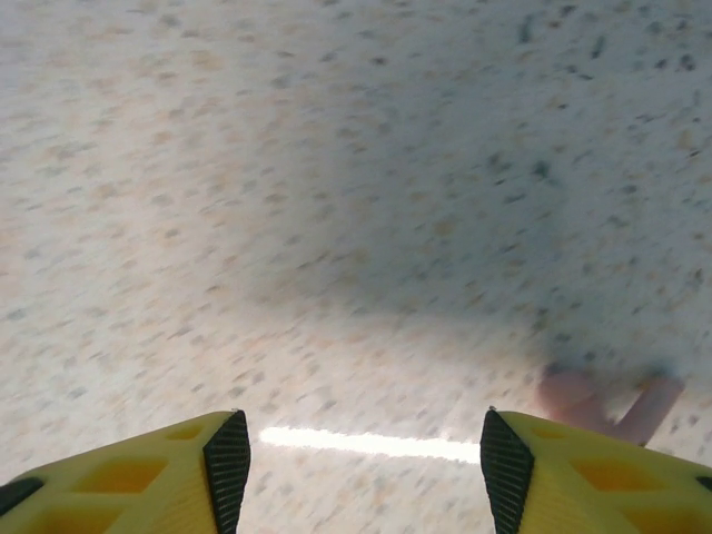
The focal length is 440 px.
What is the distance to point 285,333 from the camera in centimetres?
13.2

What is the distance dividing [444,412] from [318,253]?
2.23 inches

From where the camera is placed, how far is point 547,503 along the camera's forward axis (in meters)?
0.062

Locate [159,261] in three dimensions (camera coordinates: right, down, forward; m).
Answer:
(-0.064, -0.003, 0.141)

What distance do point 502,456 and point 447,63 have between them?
89 mm

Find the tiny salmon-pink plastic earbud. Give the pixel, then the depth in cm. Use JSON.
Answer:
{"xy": [571, 394], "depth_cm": 10.8}

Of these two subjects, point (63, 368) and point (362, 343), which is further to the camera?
point (63, 368)

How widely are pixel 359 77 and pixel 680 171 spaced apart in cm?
7.8

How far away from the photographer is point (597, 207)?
0.331 ft

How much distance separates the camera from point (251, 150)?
0.125m

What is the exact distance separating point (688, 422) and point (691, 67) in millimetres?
81

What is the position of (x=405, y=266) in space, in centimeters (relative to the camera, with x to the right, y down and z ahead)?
(1.3, -0.1, 11.7)

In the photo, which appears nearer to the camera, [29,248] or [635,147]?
[635,147]

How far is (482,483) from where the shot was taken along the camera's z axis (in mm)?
121

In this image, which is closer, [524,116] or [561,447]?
[561,447]

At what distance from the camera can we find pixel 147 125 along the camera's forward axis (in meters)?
0.134

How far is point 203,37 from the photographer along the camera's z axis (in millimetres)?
123

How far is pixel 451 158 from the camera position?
0.109 metres
